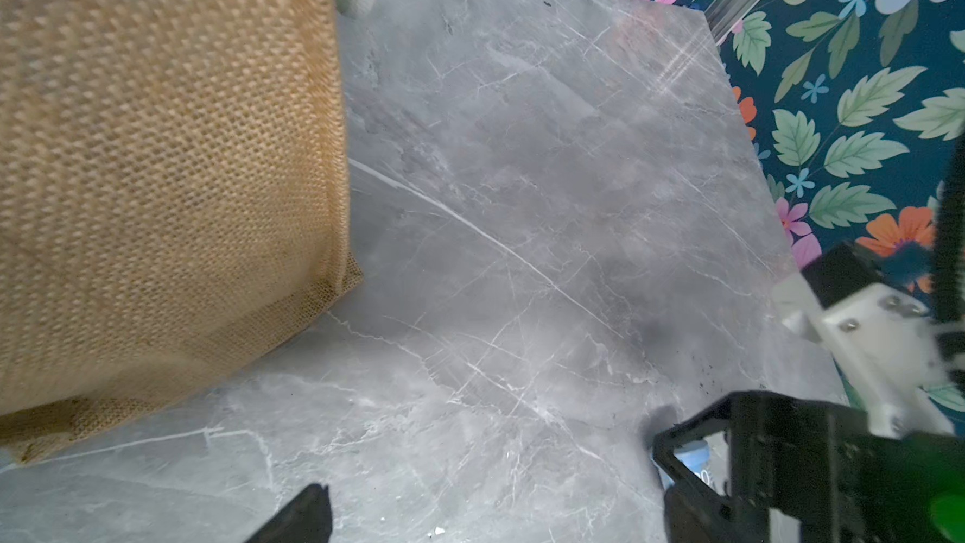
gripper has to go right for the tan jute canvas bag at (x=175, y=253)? No
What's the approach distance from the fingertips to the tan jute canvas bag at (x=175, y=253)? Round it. Approx. 4 centimeters
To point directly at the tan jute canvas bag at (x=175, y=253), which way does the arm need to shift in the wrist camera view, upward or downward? Up
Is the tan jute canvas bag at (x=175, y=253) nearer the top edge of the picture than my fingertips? Yes
